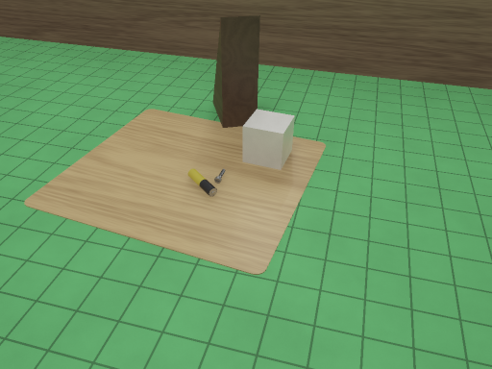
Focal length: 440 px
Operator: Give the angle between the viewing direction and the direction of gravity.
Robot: 55 degrees
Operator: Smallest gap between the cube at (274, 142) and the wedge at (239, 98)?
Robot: 4.8 centimeters
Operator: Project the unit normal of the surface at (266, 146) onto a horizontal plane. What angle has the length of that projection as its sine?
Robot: 90 degrees
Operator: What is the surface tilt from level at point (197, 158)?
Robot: 0 degrees
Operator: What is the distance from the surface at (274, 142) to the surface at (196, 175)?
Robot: 9.2 centimeters
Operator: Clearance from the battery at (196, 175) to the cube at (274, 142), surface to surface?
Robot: 5.8 centimeters
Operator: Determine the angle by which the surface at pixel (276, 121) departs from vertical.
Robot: 90 degrees
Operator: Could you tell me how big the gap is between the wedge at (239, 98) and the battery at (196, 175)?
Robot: 11.4 centimeters
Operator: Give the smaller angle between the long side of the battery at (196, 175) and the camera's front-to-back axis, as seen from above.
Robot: 36 degrees
